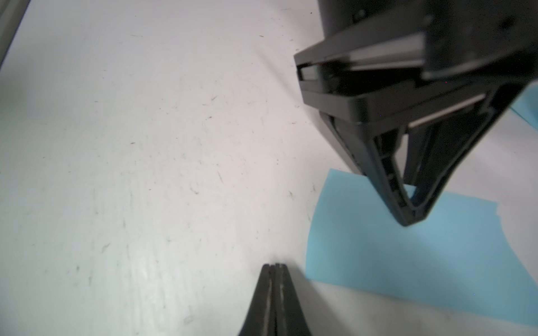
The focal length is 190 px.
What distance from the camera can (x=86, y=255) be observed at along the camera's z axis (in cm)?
10.2

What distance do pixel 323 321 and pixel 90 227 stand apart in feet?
0.449

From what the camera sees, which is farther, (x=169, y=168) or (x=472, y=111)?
(x=169, y=168)

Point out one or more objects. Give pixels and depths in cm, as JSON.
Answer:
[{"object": "flat sheet", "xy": [422, 268], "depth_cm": 10.3}]

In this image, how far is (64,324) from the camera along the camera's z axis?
3.42 inches

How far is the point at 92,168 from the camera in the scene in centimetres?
12.9

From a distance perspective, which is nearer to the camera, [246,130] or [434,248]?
[434,248]

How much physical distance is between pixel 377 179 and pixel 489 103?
0.048 meters

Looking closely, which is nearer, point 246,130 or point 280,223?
point 280,223

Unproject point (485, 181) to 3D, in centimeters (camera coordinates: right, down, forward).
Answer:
(15.4, 0.9, 13.5)

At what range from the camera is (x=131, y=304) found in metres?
0.092

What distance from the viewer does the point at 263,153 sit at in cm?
14.1

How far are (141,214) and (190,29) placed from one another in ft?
0.741

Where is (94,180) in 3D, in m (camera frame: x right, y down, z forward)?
(-0.117, 0.008, 0.124)

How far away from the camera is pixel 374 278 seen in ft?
0.328

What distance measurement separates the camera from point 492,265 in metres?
0.104

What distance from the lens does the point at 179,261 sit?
102 millimetres
